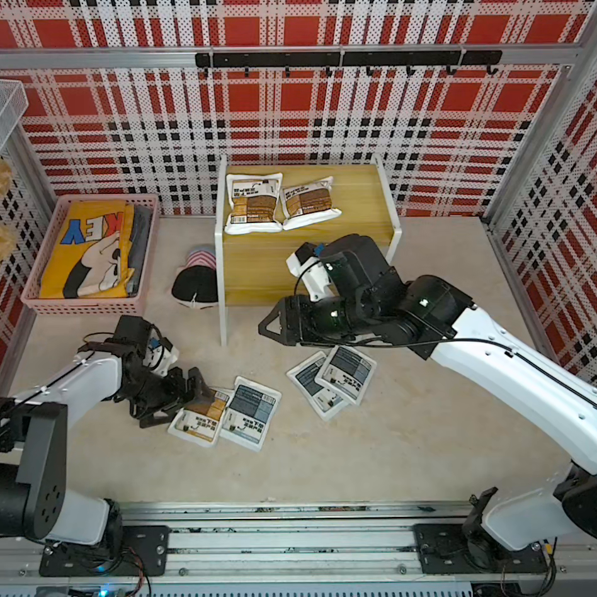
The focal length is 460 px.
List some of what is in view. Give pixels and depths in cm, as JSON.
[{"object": "yellow printed folded cloth", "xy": [91, 255], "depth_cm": 106.8}, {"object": "aluminium base rail", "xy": [402, 565], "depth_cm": 73.9}, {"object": "black hook rail", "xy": [451, 60], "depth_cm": 91.0}, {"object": "black doll with striped hat", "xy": [199, 294], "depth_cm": 98.5}, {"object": "pink plastic basket", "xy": [96, 255], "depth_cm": 106.9}]
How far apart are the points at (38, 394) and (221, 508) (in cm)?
46.6
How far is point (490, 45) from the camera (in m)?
0.904
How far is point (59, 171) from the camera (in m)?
1.172
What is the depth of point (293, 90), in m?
0.998
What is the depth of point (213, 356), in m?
0.991
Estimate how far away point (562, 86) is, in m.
0.958
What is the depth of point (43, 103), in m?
1.016
